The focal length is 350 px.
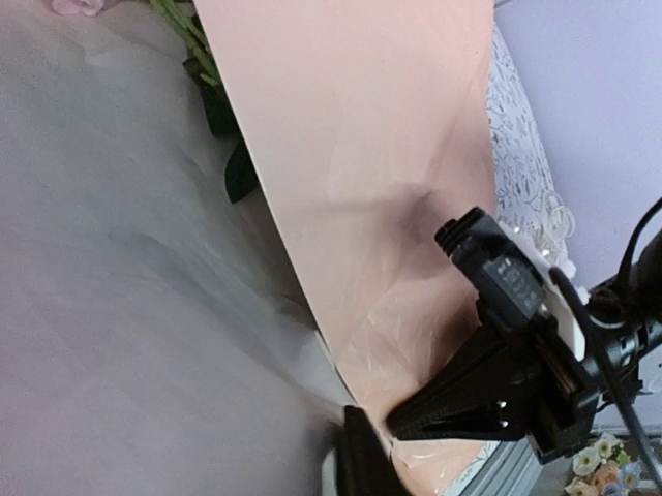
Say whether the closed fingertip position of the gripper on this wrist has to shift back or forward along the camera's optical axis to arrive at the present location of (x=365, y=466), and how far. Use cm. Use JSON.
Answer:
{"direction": "back", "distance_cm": 3.1}

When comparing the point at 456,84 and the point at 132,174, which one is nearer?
the point at 132,174

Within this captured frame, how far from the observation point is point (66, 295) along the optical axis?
3.90 inches

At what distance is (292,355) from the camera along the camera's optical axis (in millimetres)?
156

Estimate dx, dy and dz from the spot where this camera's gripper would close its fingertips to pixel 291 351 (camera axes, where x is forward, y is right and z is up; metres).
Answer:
(0.062, -0.017, 0.002)

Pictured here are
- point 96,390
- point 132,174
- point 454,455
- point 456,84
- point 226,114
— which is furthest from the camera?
point 454,455

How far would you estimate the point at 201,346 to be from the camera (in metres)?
0.129

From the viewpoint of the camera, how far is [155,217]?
0.413 feet

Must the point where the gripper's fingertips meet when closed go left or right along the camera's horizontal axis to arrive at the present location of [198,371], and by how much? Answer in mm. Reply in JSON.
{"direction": "left", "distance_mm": 51}

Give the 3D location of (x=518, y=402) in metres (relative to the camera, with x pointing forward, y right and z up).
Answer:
(0.153, 0.099, -0.083)

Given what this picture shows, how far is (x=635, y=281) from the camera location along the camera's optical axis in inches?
5.95

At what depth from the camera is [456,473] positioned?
0.215 m

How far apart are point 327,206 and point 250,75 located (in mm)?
52

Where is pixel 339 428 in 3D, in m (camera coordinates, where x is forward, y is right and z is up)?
(0.080, 0.003, -0.047)

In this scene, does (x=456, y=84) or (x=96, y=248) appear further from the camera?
(x=456, y=84)

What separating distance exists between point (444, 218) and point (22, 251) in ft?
0.656

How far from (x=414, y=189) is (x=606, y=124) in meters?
0.655

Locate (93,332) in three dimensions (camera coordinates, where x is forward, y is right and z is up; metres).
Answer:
(0.103, -0.083, -0.031)

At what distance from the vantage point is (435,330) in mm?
193

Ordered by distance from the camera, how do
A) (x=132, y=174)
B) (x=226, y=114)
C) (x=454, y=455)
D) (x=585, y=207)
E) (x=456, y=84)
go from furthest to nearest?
1. (x=585, y=207)
2. (x=454, y=455)
3. (x=456, y=84)
4. (x=226, y=114)
5. (x=132, y=174)

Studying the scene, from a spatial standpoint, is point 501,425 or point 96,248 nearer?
point 96,248

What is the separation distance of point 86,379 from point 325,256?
0.099m

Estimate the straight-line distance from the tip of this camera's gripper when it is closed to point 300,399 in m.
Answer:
0.066

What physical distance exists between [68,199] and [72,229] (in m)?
0.011

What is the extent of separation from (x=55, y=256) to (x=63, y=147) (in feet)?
0.137

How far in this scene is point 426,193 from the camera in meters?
0.174

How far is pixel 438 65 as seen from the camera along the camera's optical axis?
0.582 feet
